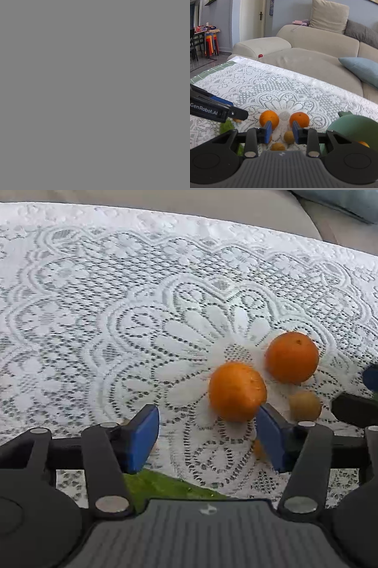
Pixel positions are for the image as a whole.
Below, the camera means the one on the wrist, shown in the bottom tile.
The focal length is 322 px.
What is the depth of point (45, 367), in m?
0.23
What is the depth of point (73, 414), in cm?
21.3
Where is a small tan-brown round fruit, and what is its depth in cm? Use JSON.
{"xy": [305, 404], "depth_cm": 24.6}
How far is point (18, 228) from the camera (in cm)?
35.8
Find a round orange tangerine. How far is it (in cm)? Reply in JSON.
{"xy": [237, 390], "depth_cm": 21.6}
